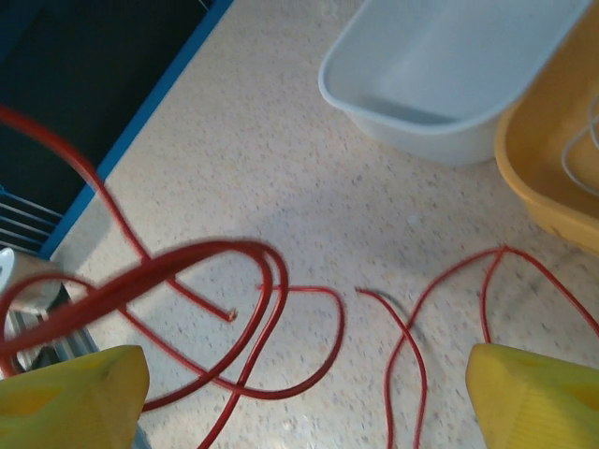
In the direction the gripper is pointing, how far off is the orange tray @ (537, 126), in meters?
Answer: For the fingertips to be even with the orange tray @ (537, 126), the arm must advance 0.163 meters.
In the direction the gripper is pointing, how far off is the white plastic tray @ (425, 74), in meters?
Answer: For the fingertips to be even with the white plastic tray @ (425, 74), the arm must advance 0.282 meters.
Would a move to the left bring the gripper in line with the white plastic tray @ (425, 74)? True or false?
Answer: false
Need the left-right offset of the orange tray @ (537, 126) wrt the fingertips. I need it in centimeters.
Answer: Measured left/right from the fingertips, the orange tray @ (537, 126) sits 14.5 centimeters to the right.
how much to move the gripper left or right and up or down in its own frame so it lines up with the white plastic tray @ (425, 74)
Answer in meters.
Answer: Aligning the claw with the white plastic tray @ (425, 74) in the tool frame takes 0.108 meters to the right and 0.052 meters up.
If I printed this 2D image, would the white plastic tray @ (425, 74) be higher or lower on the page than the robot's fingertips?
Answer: In the 2D image, the white plastic tray @ (425, 74) appears higher than the robot's fingertips.
